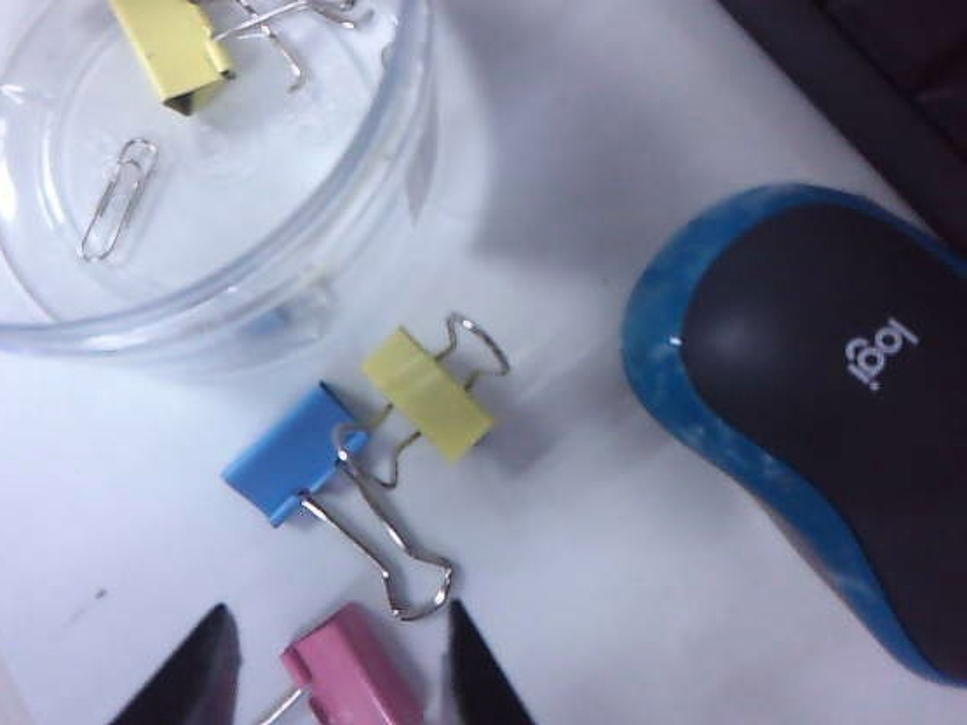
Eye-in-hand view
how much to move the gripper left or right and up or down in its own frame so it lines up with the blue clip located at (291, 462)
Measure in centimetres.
left by 1.7 centimetres, down by 2.3 centimetres
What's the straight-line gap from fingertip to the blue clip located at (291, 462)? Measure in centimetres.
5.8 centimetres
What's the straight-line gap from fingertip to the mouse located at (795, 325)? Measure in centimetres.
8.2 centimetres
